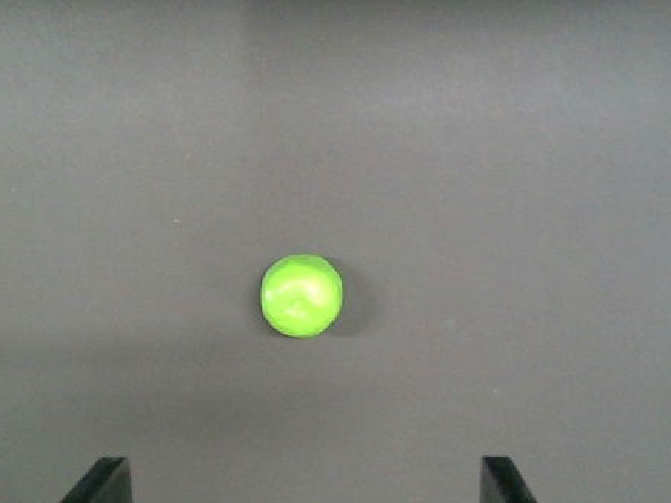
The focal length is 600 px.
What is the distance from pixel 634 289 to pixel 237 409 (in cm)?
42.7

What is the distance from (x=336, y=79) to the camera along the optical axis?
0.58 m

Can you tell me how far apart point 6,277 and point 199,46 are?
308 millimetres

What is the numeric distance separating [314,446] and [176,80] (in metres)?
0.40

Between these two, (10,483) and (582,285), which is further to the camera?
(10,483)

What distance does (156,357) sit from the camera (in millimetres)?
620

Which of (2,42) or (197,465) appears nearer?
(2,42)

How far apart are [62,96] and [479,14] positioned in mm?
409

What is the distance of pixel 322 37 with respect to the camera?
571mm

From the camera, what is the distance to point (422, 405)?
622 millimetres

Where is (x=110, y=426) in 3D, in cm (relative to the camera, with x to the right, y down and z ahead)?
(-24.3, 18.9, 63.2)

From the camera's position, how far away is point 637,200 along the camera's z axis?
1.925 feet

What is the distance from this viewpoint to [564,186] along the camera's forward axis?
1.924ft

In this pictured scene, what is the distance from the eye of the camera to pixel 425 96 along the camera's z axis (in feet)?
1.89

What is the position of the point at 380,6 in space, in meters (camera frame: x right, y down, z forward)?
(0.043, -0.231, 0.566)

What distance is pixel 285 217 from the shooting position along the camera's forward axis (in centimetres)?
59.6

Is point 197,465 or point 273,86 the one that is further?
point 197,465

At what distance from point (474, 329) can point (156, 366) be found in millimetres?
334

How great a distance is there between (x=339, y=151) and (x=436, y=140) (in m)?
0.10

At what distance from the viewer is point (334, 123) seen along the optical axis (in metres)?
0.58

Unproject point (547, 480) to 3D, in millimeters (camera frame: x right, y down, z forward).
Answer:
(228, 247, 631)
